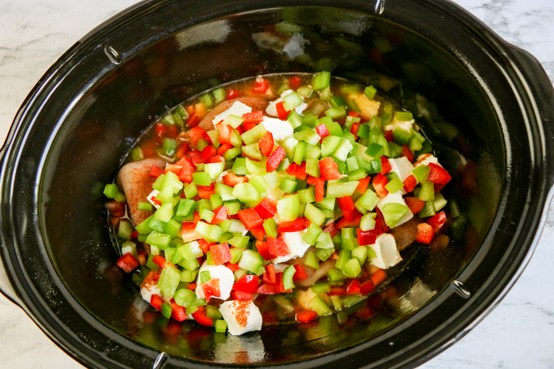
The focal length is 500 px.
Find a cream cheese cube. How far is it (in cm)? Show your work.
Location: (241, 316)
Edges: (219, 306), (261, 325)
Span in pixels = sqrt((261 - 219)^2 + (325 - 306)^2) = 46 px
Physical span: about 3.1 cm
Depth = focal length * physical span / span in pixels = 500 * 3.1 / 46 = 33.7 cm
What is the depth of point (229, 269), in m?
0.340
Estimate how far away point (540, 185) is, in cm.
28.4
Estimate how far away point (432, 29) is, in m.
0.317
